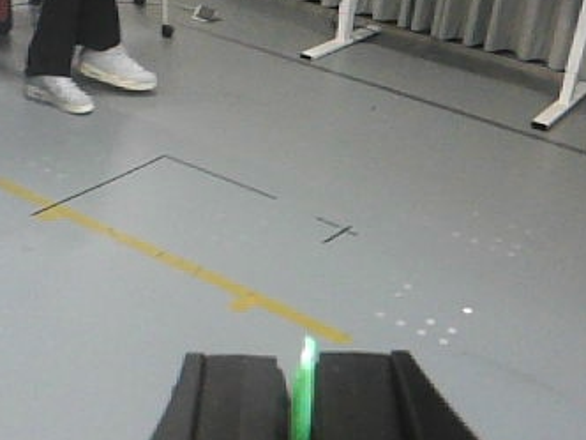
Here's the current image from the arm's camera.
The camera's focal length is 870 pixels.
I'd like the distance from the camera to the surface at <4, 179>. [cm] Digits only.
Answer: 239
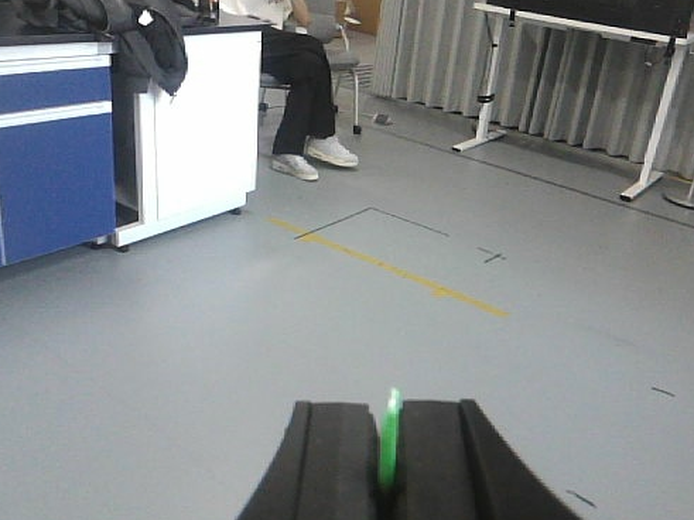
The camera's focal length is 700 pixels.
I'd like the distance from the camera to the surface at <636, 512>. [cm] Digits only.
Answer: 156
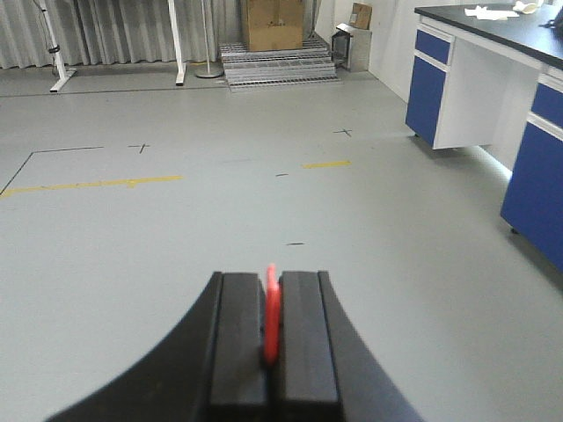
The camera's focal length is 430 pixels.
I'd like the distance from the camera to the surface at <344, 55>. [cm] Digits only.
Answer: 404
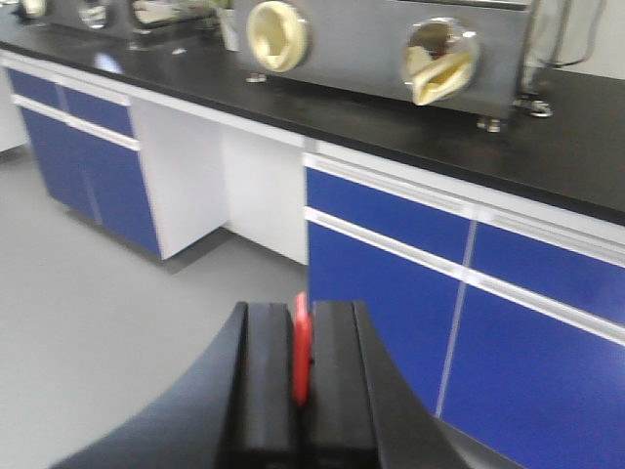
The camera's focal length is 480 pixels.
I'd like the distance from the camera to the surface at <244, 287>. [cm] Digits only.
Answer: 170
